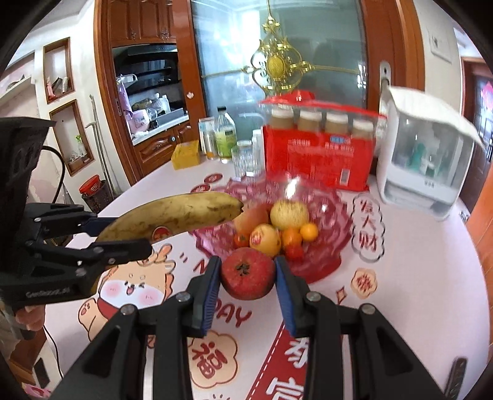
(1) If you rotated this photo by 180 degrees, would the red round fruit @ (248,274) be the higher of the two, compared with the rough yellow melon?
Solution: yes
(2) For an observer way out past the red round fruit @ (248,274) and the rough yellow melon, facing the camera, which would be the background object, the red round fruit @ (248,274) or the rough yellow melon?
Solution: the red round fruit
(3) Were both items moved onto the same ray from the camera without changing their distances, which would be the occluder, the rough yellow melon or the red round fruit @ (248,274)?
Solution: the red round fruit
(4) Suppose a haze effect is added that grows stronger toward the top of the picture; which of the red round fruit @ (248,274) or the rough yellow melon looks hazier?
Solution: the rough yellow melon
